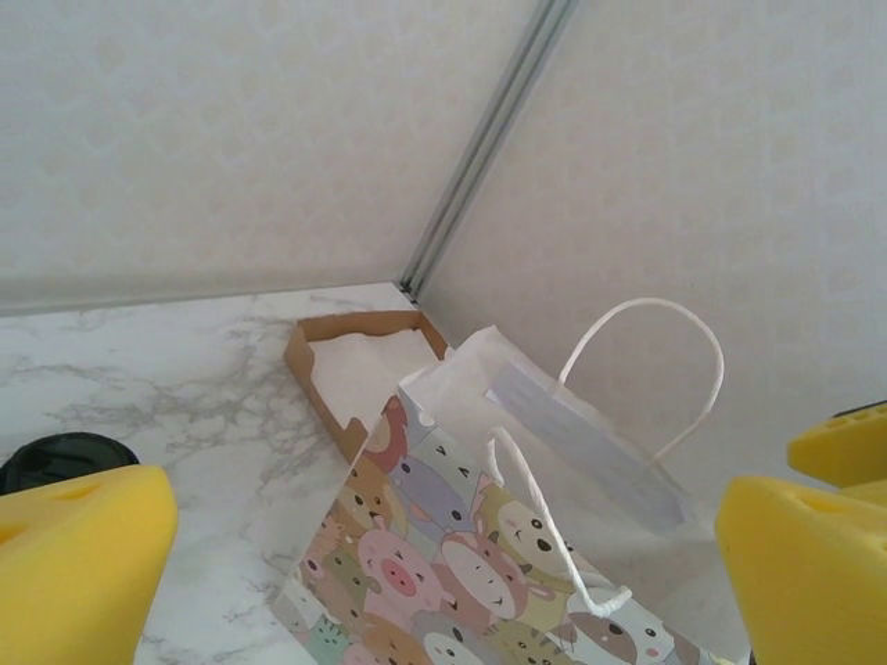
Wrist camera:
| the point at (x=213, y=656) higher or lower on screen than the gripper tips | lower |
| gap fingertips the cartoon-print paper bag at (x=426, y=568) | 235 millimetres |
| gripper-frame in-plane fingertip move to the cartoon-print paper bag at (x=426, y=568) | 12 millimetres to the left, then 195 millimetres down |
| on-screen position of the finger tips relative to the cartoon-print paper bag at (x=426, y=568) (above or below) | above |
